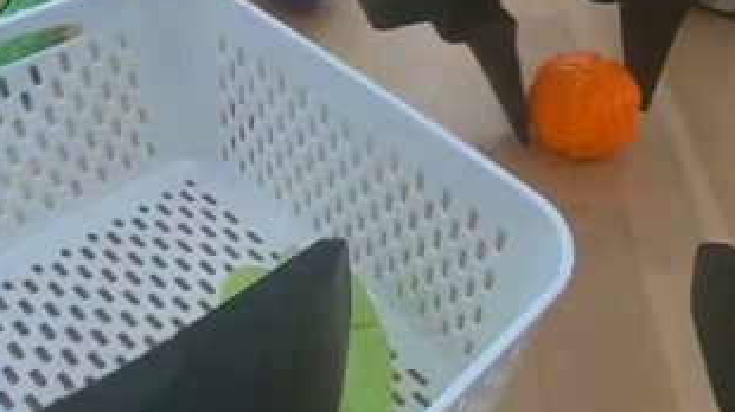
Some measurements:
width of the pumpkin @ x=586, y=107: 4.9 cm.
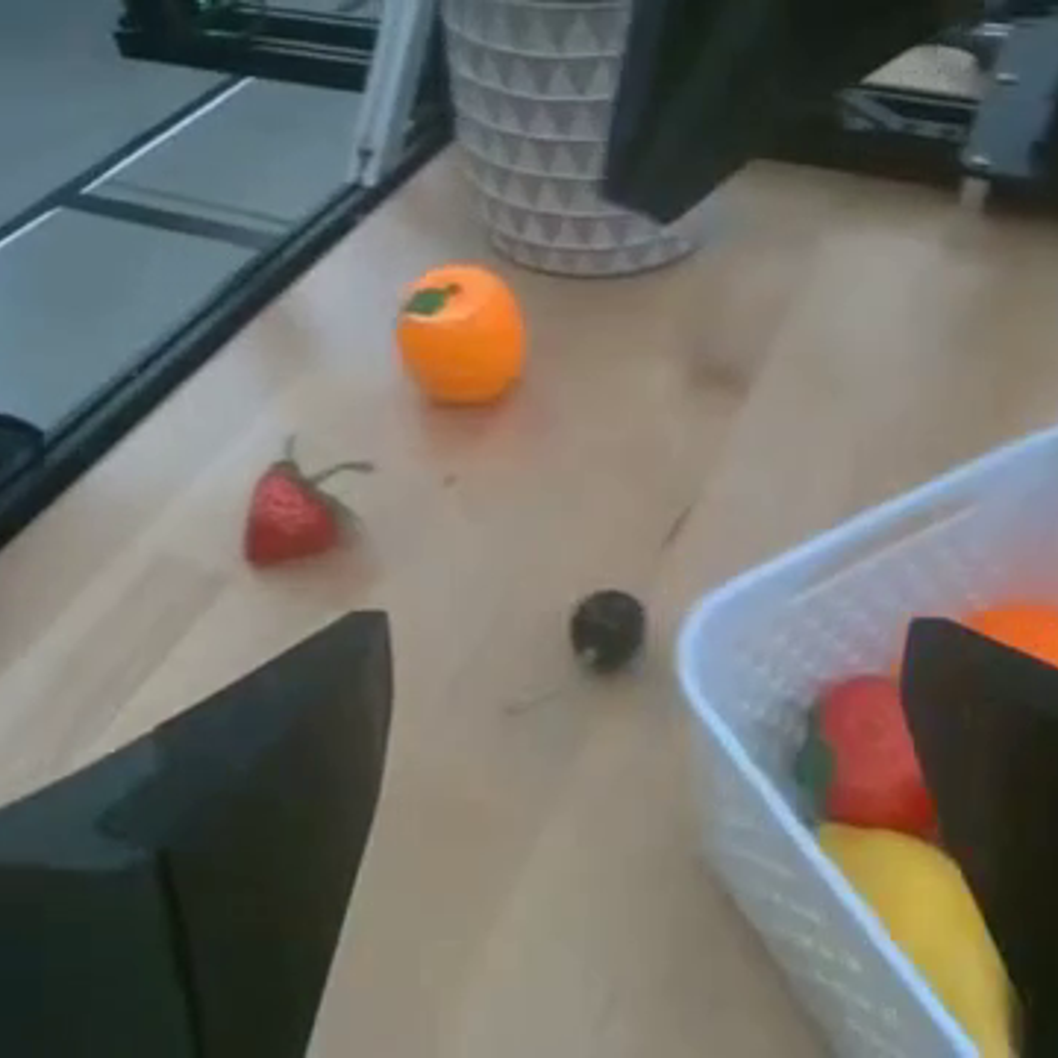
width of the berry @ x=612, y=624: 2.4 cm.
